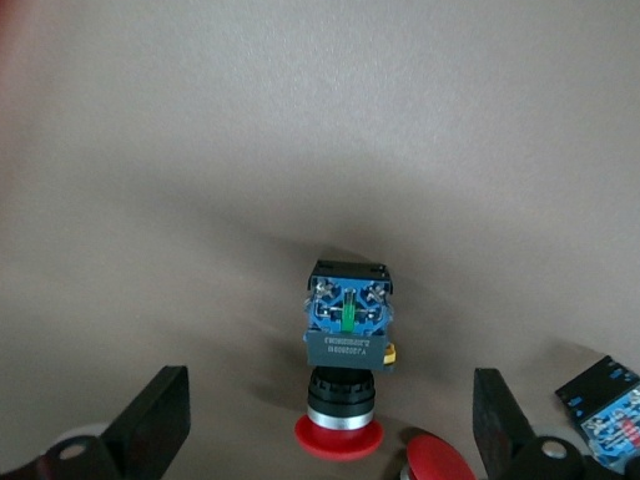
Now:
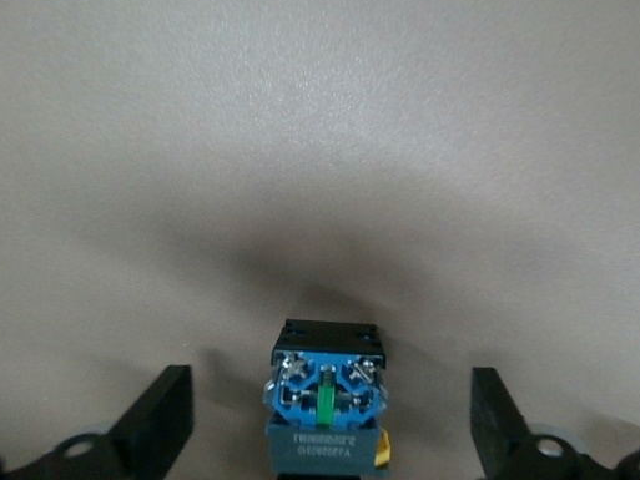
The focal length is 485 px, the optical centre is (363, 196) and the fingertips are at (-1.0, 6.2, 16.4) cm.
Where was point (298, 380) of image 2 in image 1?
[328, 299]
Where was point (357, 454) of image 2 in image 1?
[371, 353]
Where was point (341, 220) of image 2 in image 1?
[360, 184]
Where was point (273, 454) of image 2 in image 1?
[310, 351]
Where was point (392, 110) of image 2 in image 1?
[399, 99]
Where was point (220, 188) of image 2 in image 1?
[267, 161]
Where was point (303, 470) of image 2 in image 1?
[332, 364]
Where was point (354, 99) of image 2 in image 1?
[371, 91]
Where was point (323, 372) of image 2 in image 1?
[347, 293]
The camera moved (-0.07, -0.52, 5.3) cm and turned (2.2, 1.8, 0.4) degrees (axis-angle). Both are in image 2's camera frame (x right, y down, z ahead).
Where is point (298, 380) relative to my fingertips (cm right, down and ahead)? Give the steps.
In image 1: (328, 299)
Lens distortion: small
Without the rotation = (328, 299) rotated by (-2.2, -1.8, -0.4) degrees = (313, 319)
Parallax in y = 319 - 380 = -61 px
Pixels from centre = 319 - 196 = 123 px
Depth = (focal length · move down - pixels from centre · move ahead) / parallax = (485 · (-0.52) - 123 · 5.3) / (-61) = (-252.2 - 651.9) / (-61) = -904.1 / (-61) = 14.8 cm
Right of the camera = (x - centre x) · depth / focal length = (298 - 363) · 14.8 / 485 = -2.0 cm
Down from the camera = (y - centre y) · depth / focal length = (380 - 196) · 14.8 / 485 = 5.6 cm
Offset = (right, down, depth) - fingertips = (-2.0, 5.6, 14.8) - (-1.0, 6.2, 16.4) = (-1.0, -0.6, -1.6) cm
Between the fingers? yes
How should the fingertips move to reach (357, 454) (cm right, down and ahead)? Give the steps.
In image 1: (371, 353)
Lens distortion: small
Without the rotation = (371, 353) rotated by (-2.2, -1.8, -0.4) degrees = (357, 374)
Parallax in y = 374 - 454 = -80 px
Pixels from centre = 374 - 196 = 178 px
Depth = (focal length · move down - pixels from centre · move ahead) / parallax = (485 · (-0.52) - 178 · 5.3) / (-80) = (-252.2 - 943.4) / (-80) = -1195.6 / (-80) = 14.9 cm
Right of the camera = (x - centre x) · depth / focal length = (357 - 363) · 14.9 / 485 = -0.2 cm
Down from the camera = (y - centre y) · depth / focal length = (454 - 196) · 14.9 / 485 = 7.9 cm
Offset = (right, down, depth) - fingertips = (-0.2, 7.9, 14.9) - (-1.0, 6.2, 16.4) = (0.8, 1.7, -1.5) cm
Between the fingers? maybe
